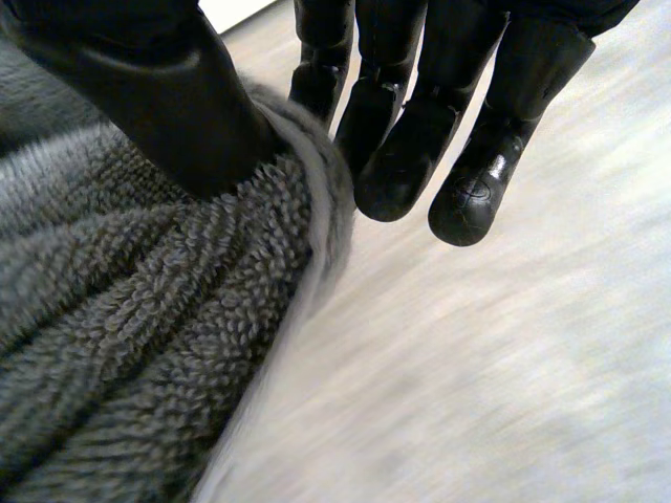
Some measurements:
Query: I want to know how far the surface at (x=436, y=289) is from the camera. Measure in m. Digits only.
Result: 0.545
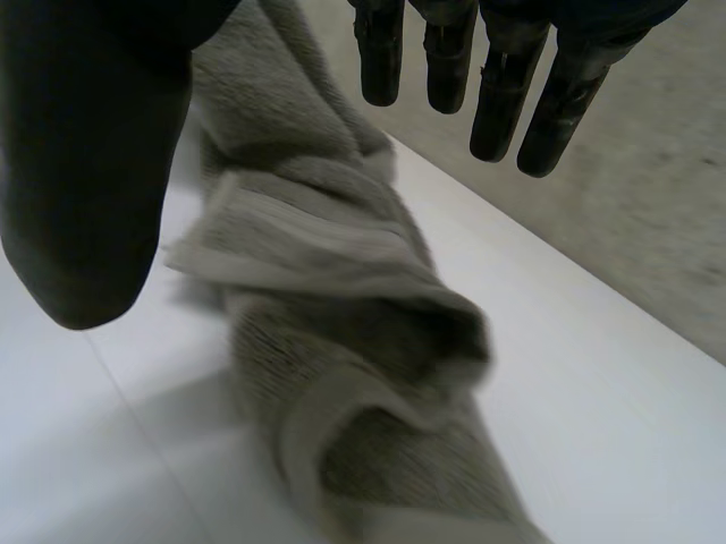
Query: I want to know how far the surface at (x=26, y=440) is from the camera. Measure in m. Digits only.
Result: 0.216
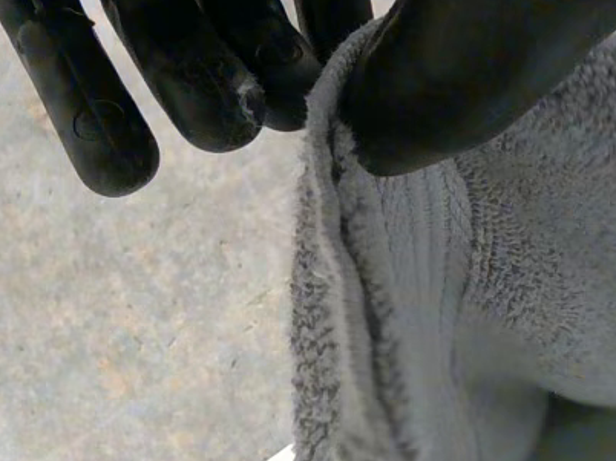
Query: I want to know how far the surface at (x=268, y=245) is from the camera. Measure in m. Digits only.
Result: 0.626
